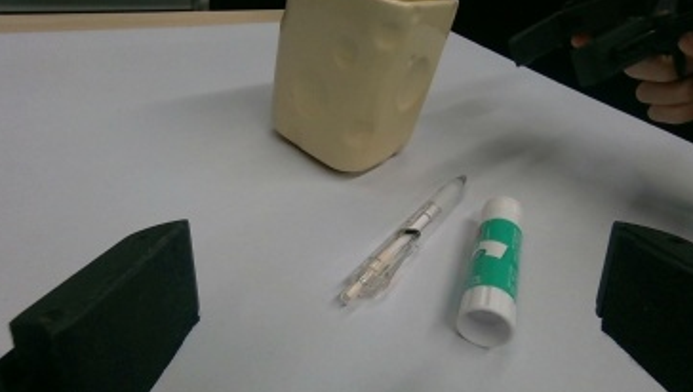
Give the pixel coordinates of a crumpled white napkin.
No crumpled white napkin in this image.
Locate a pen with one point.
(404, 240)
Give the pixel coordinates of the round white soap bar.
Not in this picture.
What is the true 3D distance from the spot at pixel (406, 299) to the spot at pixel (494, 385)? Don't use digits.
Fifty-five millimetres.
